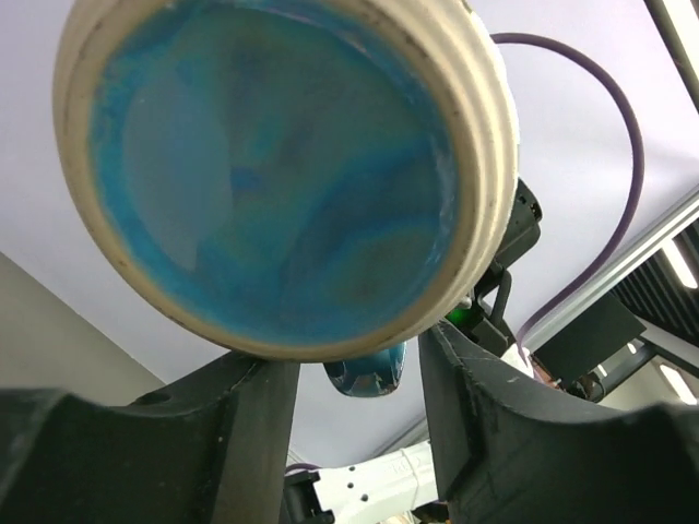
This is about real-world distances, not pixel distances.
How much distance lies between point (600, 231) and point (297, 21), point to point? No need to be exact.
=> Approx. 32 inches
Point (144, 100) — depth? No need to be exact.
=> Approx. 3 inches
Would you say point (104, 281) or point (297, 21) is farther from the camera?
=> Point (104, 281)
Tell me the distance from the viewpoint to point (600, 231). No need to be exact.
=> Approx. 30 inches
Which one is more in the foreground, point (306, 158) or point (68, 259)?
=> Point (306, 158)
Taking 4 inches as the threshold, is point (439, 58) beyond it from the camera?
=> No
